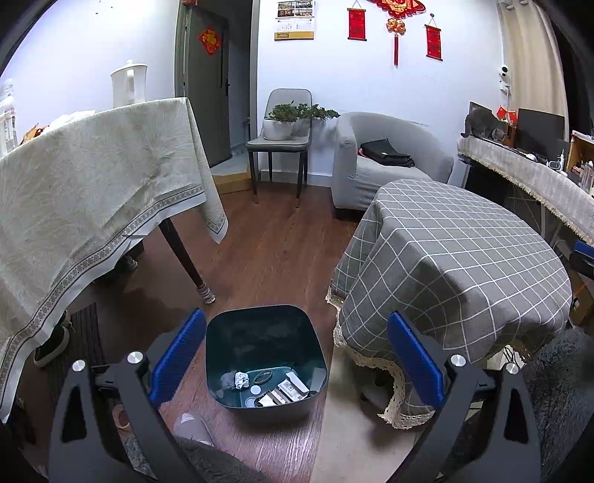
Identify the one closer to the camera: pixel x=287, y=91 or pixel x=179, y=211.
pixel x=179, y=211
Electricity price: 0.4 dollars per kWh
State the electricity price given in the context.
0.4 dollars per kWh
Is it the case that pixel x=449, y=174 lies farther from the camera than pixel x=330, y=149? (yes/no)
No.
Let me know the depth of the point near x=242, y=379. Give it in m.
0.558
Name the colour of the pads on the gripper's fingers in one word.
Blue
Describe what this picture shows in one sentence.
A two-armed gripper with blue pads is held over an open bin on a wooden floor, in a living room with cloth-covered tables, an armchair and red wall decorations.
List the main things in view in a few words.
Bin, covered tables, armchair, chair, plant, calendar, monitor, curtain
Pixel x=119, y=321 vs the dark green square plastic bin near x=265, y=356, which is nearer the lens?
dark green square plastic bin near x=265, y=356
